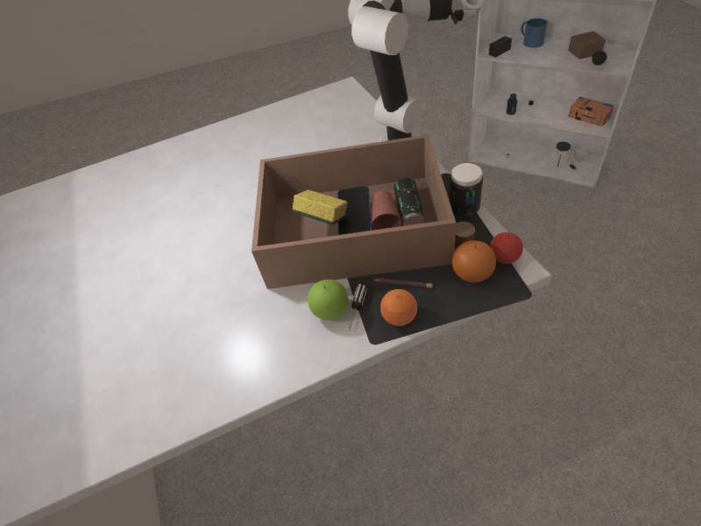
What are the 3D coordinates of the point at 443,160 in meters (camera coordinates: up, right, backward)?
(0.568, 0.519, -2.640)

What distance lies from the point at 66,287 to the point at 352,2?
970 millimetres

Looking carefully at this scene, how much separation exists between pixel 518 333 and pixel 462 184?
1049 mm

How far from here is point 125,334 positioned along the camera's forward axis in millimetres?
986

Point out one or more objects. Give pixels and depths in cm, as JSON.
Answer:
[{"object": "screwdriver", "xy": [358, 299], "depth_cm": 94.4}, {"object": "sponge", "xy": [319, 207], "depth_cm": 100.1}, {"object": "cup", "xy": [384, 207], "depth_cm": 103.8}]

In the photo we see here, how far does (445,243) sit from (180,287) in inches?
22.97

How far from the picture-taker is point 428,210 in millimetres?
1109

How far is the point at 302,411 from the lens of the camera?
177.0 cm

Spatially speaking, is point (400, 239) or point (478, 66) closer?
point (400, 239)

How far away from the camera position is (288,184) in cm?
117.6

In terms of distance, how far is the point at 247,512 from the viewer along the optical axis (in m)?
1.56

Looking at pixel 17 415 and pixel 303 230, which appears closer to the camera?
pixel 17 415

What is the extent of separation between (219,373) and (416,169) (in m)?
0.66

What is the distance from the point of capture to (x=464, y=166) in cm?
104.3

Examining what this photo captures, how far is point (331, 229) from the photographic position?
1.11m

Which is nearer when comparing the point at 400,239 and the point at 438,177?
the point at 400,239

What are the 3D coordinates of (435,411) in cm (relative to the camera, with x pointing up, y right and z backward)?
(-53.3, 30.4, -170.5)

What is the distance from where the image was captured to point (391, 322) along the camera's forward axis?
0.89 meters
